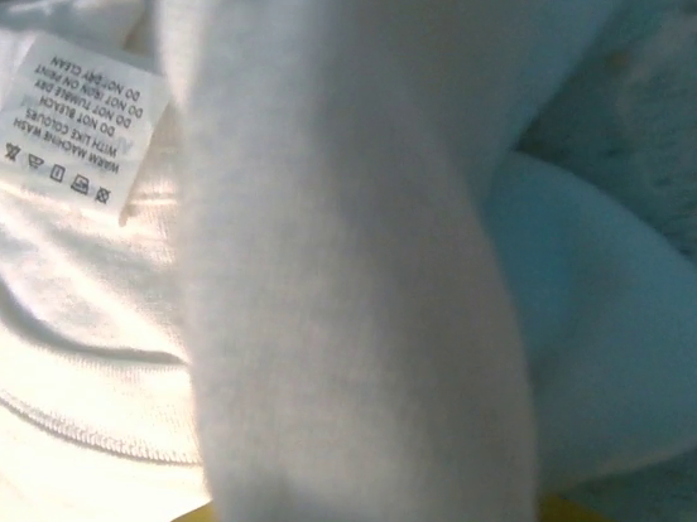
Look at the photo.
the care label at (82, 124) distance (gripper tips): 3.6 inches.
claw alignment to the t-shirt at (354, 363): Left: 0.2 inches and up: 1.4 inches.
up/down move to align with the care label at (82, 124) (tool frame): Up: 2.3 inches.
